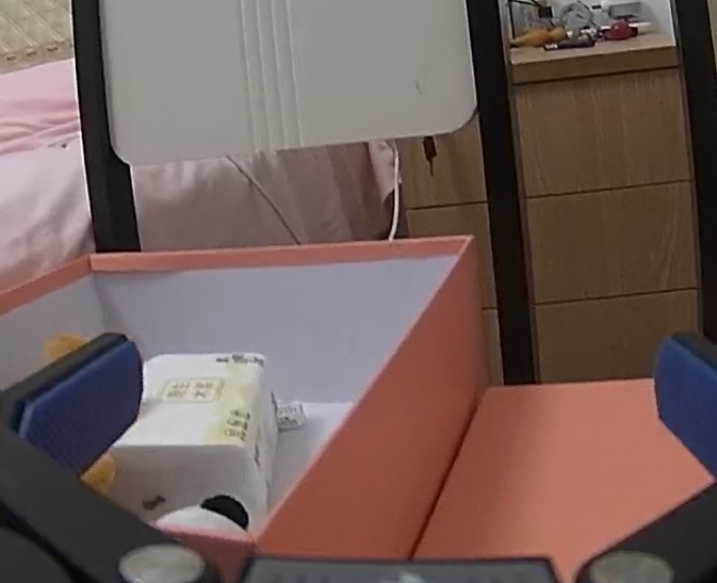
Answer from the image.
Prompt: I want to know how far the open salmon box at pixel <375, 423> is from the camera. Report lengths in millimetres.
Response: Depth: 293 mm.

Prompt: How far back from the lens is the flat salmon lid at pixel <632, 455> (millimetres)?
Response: It's roughly 369 mm from the lens.

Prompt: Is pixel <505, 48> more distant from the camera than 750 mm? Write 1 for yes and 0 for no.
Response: 0

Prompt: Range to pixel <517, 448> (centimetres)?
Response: Maybe 40.0 cm.

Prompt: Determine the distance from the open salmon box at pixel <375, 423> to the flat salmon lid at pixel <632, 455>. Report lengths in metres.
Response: Somewhere around 0.151 m.

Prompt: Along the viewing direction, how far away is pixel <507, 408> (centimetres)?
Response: About 44.5 cm.

